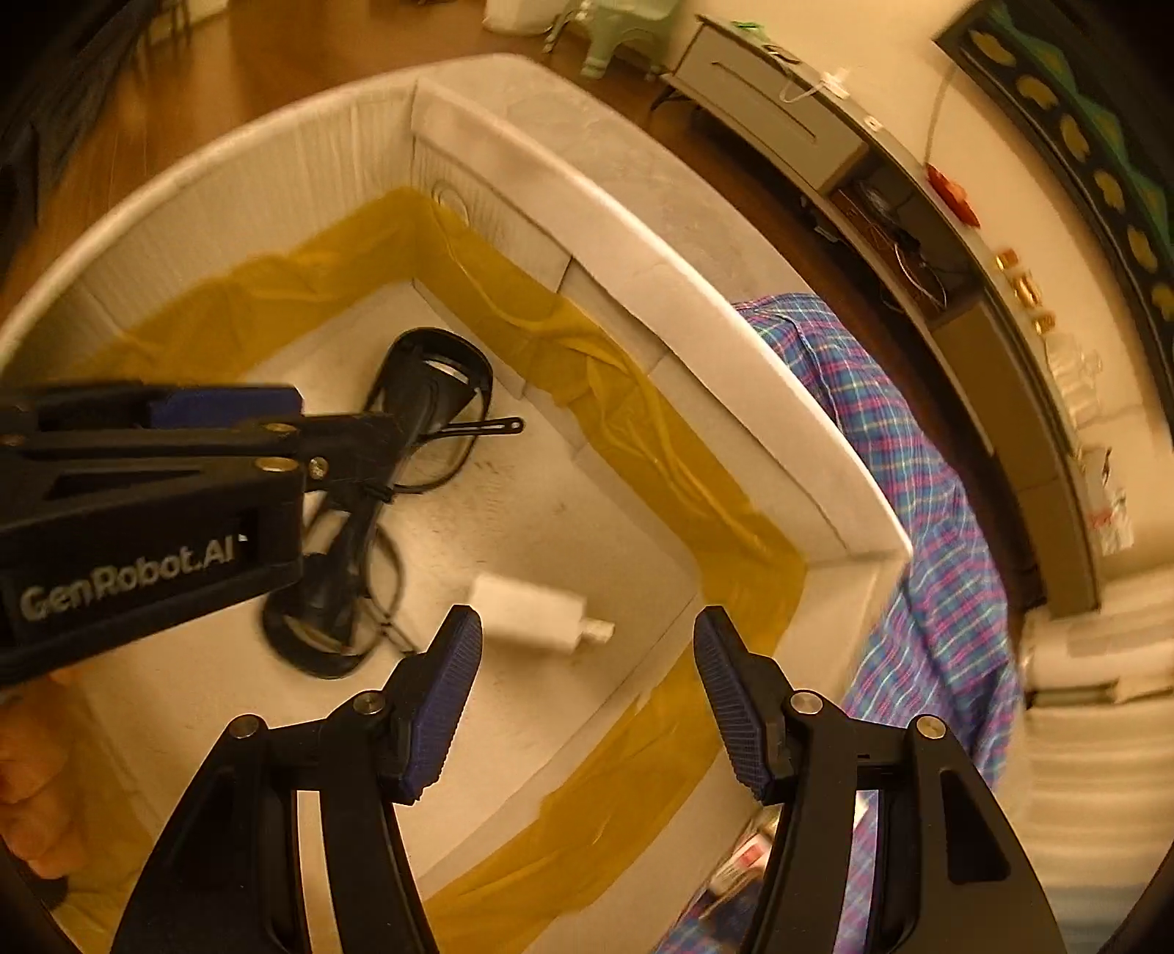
<question>the white charger plug how wide</question>
<answer>23 mm</answer>
<question>Distance from camera: which is greater, the white charger plug or the blue plaid cloth?</question>
<answer>The blue plaid cloth</answer>
